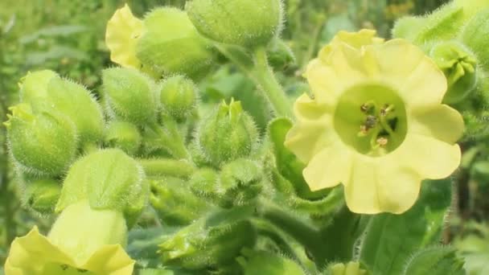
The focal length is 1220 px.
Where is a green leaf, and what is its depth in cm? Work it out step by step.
Location: (289, 160)
Edges: (272, 121), (309, 199)
Span in the image = √((309 - 272)² + (199 - 121)²) = 86 px
Real span ≈ 1.0 cm
Distance = focal length · real span / span in the image = 1220 · 1.0 / 86 = 14.2 cm
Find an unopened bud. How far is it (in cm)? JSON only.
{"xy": [41, 140], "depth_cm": 14.9}
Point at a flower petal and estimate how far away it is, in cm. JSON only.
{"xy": [381, 187], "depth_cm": 13.6}
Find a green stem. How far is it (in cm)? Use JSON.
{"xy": [270, 84], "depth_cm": 16.1}
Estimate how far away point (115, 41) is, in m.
0.176
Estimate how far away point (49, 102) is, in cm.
15.3
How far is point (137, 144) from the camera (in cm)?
15.6
